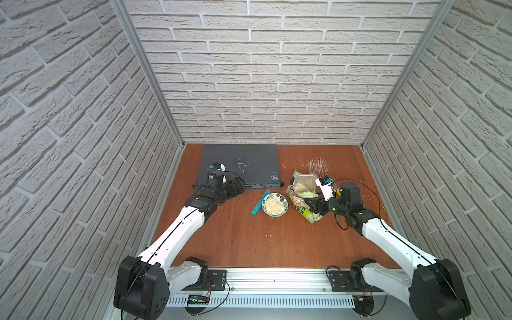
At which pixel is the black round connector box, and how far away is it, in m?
(364, 305), 0.713 m
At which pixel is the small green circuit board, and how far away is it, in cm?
(192, 299), 73.6 cm
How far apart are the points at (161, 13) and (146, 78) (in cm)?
28.9
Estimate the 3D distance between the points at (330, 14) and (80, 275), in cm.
123.8
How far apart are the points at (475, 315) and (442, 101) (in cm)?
72.7
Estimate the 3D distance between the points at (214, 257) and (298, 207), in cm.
42.9
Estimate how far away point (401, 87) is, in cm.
93.4
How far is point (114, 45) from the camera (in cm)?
71.1
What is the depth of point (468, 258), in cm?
63.7
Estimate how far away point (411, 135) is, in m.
0.882
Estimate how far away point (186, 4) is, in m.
0.716
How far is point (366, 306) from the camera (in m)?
0.710
